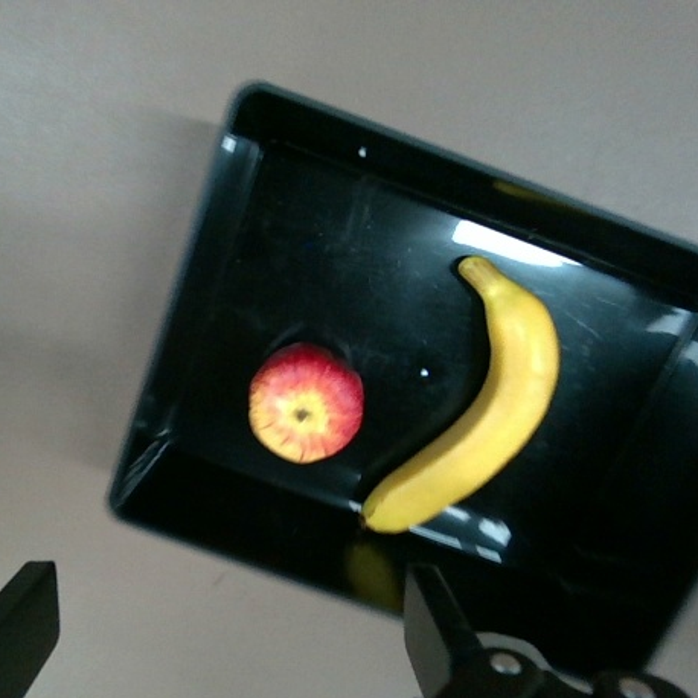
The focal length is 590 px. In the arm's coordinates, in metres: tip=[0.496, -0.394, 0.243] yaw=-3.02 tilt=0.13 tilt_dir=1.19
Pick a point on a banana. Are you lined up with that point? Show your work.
Banana: at (509, 407)
Going straight down, the gripper lands at: (270, 416)
Error right in the picture ≈ 0.143 m
Error up in the picture ≈ -0.002 m
Picture right, in the arm's axes = (cos(yaw), sin(yaw)) = (cos(-3.02), sin(-3.02)) = (-0.993, -0.121)
Picture up, in the arm's axes = (-sin(yaw), cos(yaw)) = (0.121, -0.993)
Move = error right × picture right + error up × picture up = 0.143 × (-0.993, -0.121) + (-0.002) × (0.121, -0.993) = (-0.142, -0.015) m
Goal = tip + move = (0.496, -0.394) + (-0.142, -0.015) = (0.354, -0.409) m
Distance to move = √((-0.142)² + (-0.015)²) = 0.143 m
Lined up (within 0.02 m)? 0.143 ≥ 0.02, so no
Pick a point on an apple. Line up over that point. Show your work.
Apple: at (305, 392)
Going straight down, the gripper lands at: (270, 416)
Error right in the picture ≈ 0.020 m
Error up in the picture ≈ 0.015 m
Picture right, in the arm's axes = (cos(yaw), sin(yaw)) = (cos(-3.02), sin(-3.02)) = (-0.993, -0.121)
Picture up, in the arm's axes = (-sin(yaw), cos(yaw)) = (0.121, -0.993)
Move = error right × picture right + error up × picture up = 0.020 × (-0.993, -0.121) + 0.015 × (0.121, -0.993) = (-0.018, -0.017) m
Goal = tip + move = (0.496, -0.394) + (-0.018, -0.017) = (0.478, -0.411) m
Distance to move = √((-0.018)² + (-0.017)²) = 0.025 m
Lined up to begin with (within 0.02 m)? 0.025 ≥ 0.02, so no
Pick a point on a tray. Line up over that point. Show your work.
Tray: at (336, 224)
Going straight down, the gripper lands at: (270, 416)
Error right in the picture ≈ 0.041 m
Error up in the picture ≈ 0.109 m
Picture right, in the arm's axes = (cos(yaw), sin(yaw)) = (cos(-3.02), sin(-3.02)) = (-0.993, -0.121)
Picture up, in the arm's axes = (-sin(yaw), cos(yaw)) = (0.121, -0.993)
Move = error right × picture right + error up × picture up = 0.041 × (-0.993, -0.121) + 0.109 × (0.121, -0.993) = (-0.028, -0.113) m
Goal = tip + move = (0.496, -0.394) + (-0.028, -0.113) = (0.468, -0.507) m
Distance to move = √((-0.028)² + (-0.113)²) = 0.116 m
Lined up to begin with (within 0.02 m)? 0.116 ≥ 0.02, so no
